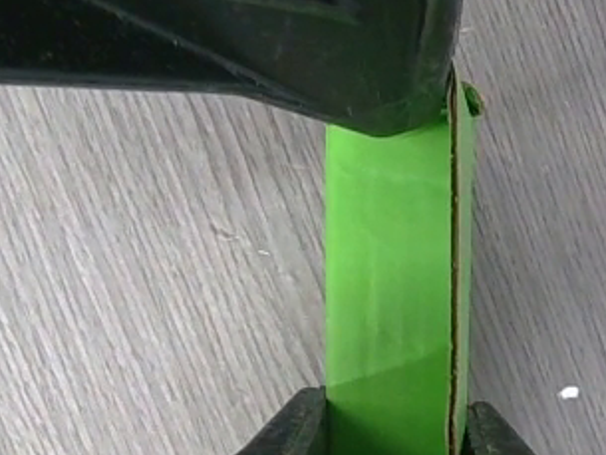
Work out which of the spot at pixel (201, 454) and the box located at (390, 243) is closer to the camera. The box located at (390, 243)
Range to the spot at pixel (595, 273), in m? 0.204 m
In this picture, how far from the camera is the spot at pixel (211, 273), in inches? 8.4 in
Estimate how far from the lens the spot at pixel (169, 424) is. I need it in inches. 8.4 in
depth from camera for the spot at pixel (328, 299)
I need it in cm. 13.0 cm
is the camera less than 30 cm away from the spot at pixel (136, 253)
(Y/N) Y
